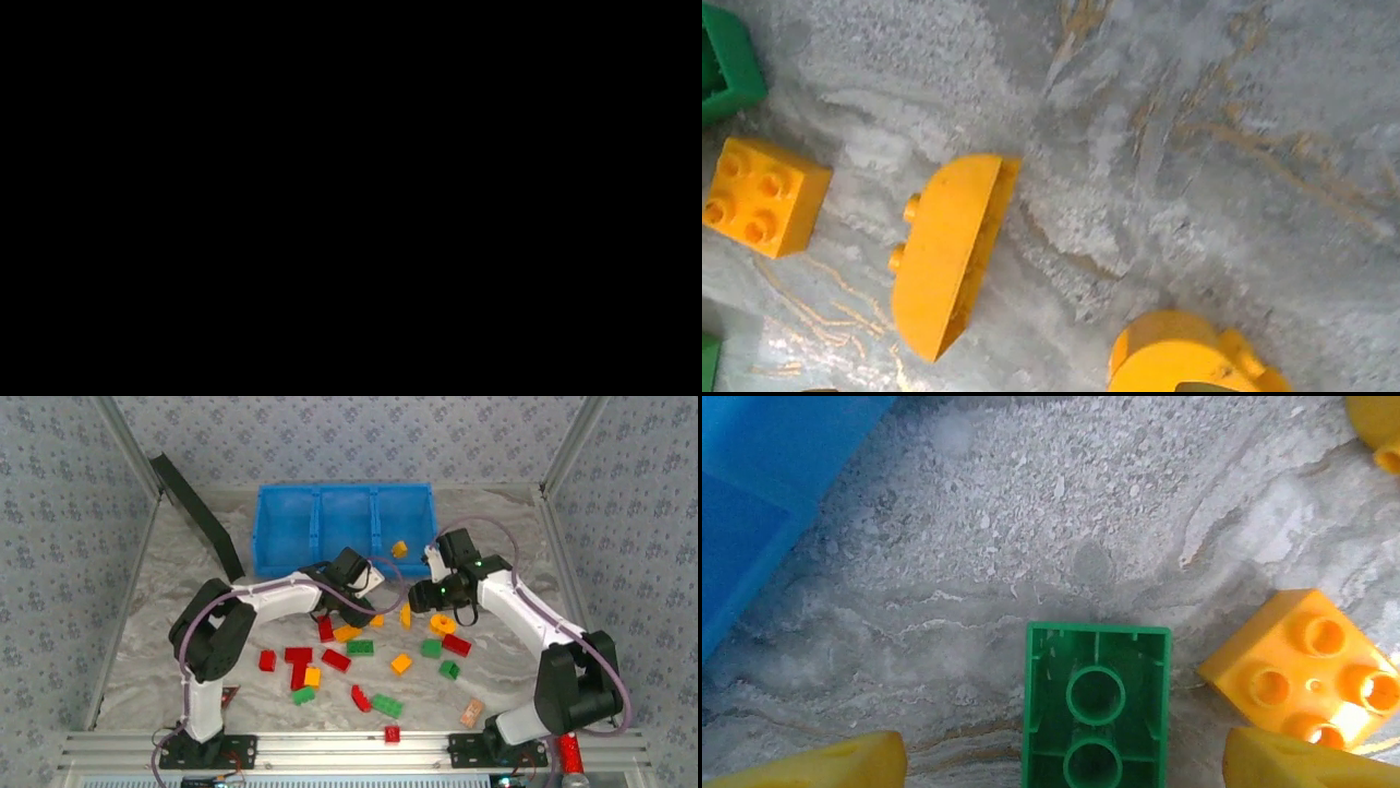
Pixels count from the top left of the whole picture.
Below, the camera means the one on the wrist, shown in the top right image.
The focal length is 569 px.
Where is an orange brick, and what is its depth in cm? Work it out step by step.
Position in the image: (950, 256)
Opposite edges: (910, 347), (976, 155)
Size in the image = sqrt((976 - 910)^2 + (347 - 155)^2) = 203 px
Physical size ≈ 6.0 cm
Depth = focal length * physical size / size in the image = 569 * 6.0 / 203 = 16.8 cm
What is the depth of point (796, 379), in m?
0.211
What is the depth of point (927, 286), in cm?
16.4
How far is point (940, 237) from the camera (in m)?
0.161
